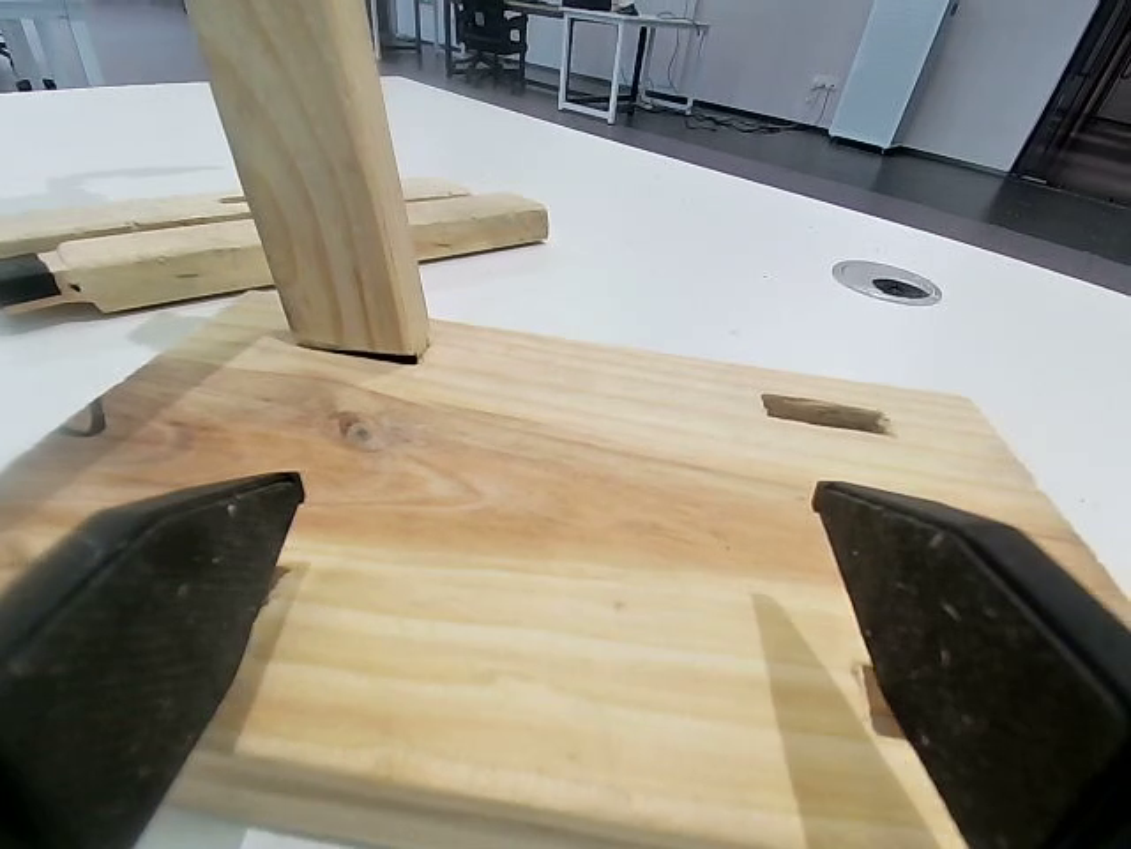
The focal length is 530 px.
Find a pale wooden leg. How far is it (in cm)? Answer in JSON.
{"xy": [296, 80], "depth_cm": 13.1}
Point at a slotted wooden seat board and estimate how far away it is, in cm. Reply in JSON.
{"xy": [555, 623], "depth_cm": 10.3}
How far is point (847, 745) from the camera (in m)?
0.09
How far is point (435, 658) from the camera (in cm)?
9.6
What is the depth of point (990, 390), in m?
0.23
